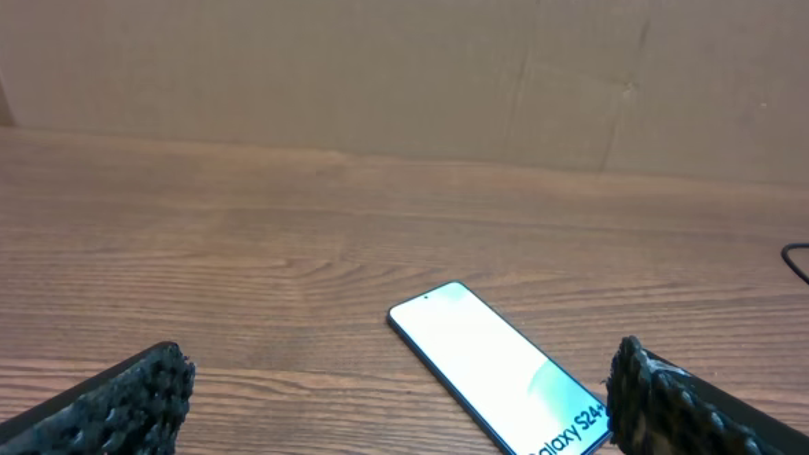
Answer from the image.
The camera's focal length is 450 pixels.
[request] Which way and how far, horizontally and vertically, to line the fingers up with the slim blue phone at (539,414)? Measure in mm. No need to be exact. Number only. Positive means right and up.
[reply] [83, -163]
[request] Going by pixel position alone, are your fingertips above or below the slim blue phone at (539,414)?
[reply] above
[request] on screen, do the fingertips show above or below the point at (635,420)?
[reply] above
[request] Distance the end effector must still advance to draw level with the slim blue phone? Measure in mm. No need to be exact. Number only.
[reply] 120
